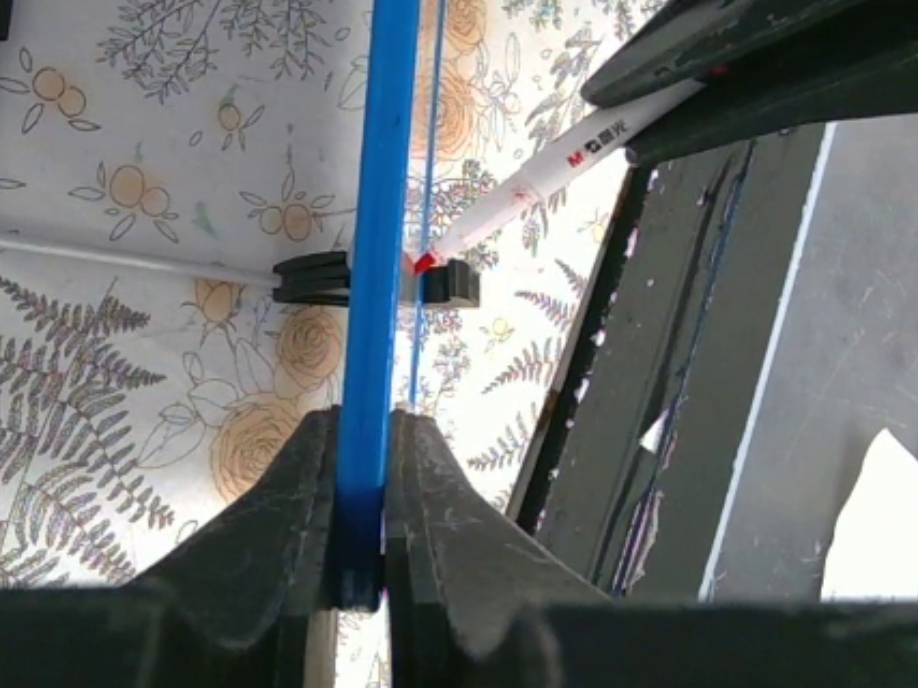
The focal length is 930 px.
### Project the fingertip-to-marker located at 557,177 vector onto the approach axis: how long is it? Give it in millimeters.
80 mm

### Side of the marker located at 557,177 with respect to the end effector: left or right?
right

